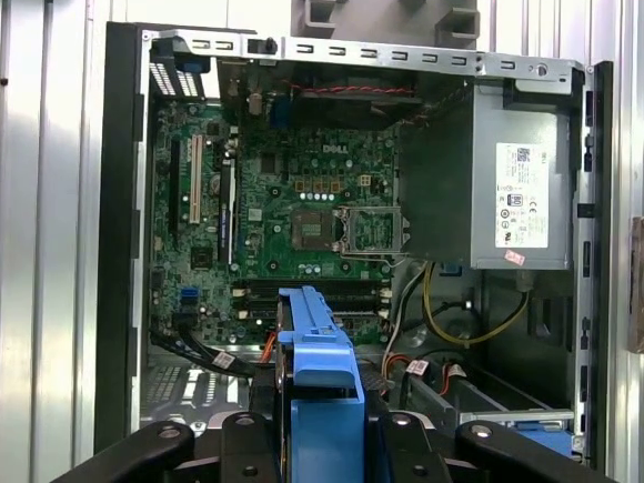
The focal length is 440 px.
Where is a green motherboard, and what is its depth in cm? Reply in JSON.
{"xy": [264, 205], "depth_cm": 44.7}
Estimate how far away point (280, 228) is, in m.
0.446
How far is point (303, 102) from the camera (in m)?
0.327
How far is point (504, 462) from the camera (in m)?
0.098
